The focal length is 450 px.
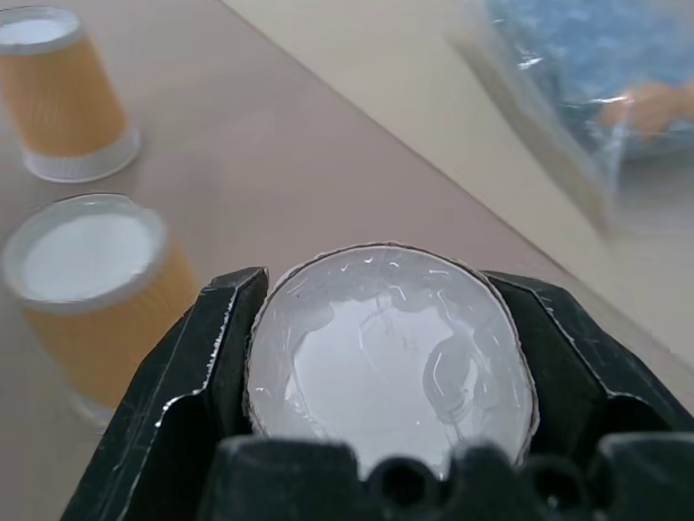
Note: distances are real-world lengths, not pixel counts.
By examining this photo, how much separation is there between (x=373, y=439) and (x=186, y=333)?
36 millimetres

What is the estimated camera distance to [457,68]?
446 millimetres

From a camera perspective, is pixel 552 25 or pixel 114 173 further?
pixel 552 25

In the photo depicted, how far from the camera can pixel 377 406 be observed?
7.9 cm

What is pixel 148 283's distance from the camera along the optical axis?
0.519 ft

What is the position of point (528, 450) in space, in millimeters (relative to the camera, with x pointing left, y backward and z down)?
(-29, -71, 30)

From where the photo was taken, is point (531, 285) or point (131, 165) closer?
point (531, 285)

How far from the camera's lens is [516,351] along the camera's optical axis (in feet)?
0.261

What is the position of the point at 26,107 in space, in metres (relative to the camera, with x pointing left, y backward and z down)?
(0.182, -0.246, -0.087)

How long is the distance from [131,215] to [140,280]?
29mm

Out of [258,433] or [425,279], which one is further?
[425,279]

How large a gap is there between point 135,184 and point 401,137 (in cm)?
20.4

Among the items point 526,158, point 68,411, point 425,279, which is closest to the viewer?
point 425,279

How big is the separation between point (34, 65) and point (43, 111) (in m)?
0.025

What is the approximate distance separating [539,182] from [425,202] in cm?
9.8

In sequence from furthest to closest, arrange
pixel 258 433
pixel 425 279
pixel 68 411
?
pixel 68 411 → pixel 425 279 → pixel 258 433

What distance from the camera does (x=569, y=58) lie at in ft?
1.164

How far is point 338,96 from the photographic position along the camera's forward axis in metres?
0.391

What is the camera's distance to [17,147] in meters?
0.300

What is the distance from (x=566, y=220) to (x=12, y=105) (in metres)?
0.358

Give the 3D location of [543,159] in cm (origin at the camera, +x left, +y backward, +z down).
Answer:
(-15.4, -34.8, -7.9)

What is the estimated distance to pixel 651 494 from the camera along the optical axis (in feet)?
0.168

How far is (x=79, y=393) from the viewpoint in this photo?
190 mm
